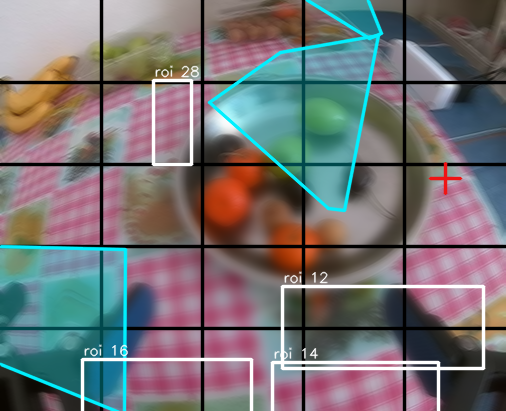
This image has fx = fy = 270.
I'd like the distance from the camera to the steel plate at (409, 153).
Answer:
9.0 inches
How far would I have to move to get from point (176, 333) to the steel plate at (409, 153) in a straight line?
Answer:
10.5 inches
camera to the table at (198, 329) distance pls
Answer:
7.9 inches
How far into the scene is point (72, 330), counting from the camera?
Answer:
8.2 inches
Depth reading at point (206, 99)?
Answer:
13.2 inches
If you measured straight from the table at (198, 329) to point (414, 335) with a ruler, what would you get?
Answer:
6.7 inches
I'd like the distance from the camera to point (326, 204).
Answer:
9.4 inches
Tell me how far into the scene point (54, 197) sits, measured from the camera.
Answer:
11.9 inches
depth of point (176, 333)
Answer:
7.9 inches
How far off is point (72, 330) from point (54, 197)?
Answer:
7.4 inches
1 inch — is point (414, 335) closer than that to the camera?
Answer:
no
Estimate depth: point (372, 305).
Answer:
7.4 inches
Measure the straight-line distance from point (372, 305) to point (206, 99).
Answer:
12.1 inches
